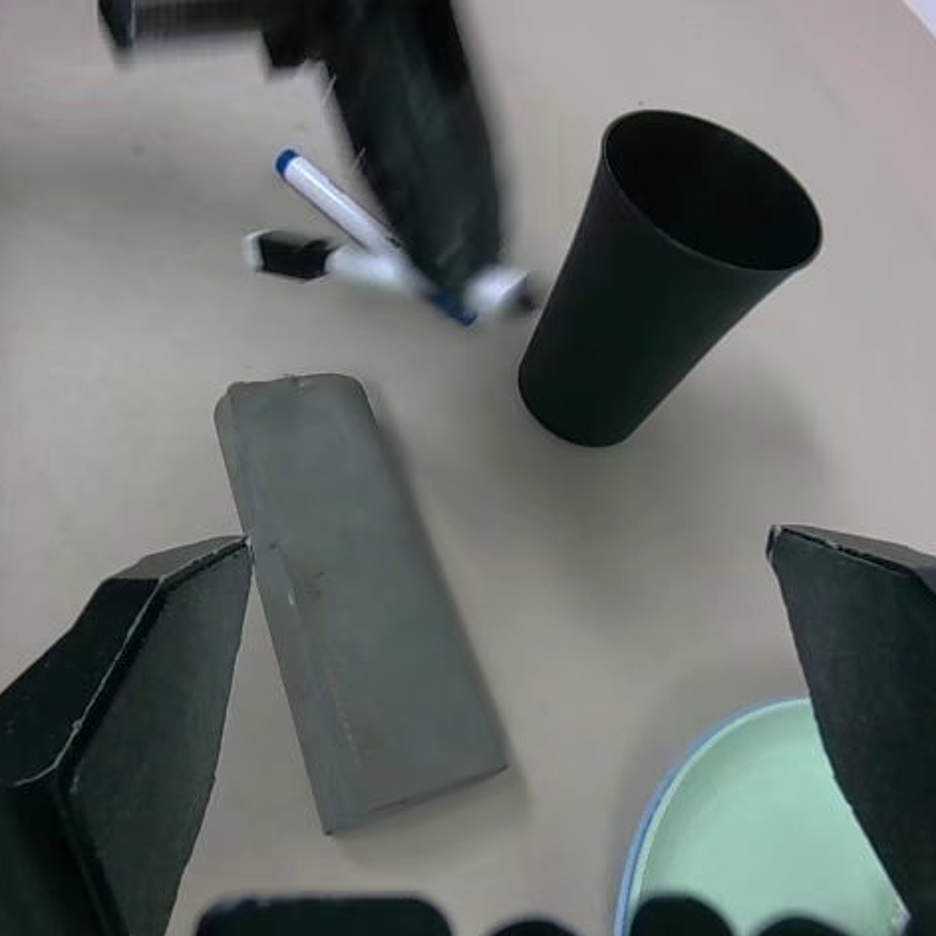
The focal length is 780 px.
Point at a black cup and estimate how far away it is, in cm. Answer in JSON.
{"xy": [660, 279], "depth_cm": 25.0}
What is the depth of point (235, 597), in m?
0.10
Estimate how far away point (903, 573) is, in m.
0.08
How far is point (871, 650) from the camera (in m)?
0.08
